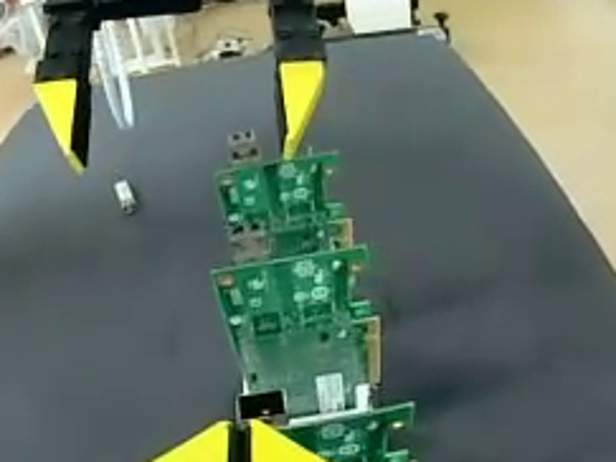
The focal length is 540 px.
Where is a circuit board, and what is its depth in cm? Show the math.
Position in the image: (302, 328)
Edge pixels: (235, 347), (378, 323)
Size in pixels = sqrt((378 - 235)**2 + (347 - 323)**2) = 145 px
Real size ~ 6.7 cm
Depth = focal length * real size / size in pixels = 540 * 6.7 / 145 = 25.0 cm
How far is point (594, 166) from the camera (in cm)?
157.5
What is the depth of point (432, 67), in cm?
66.5
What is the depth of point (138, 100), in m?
0.747
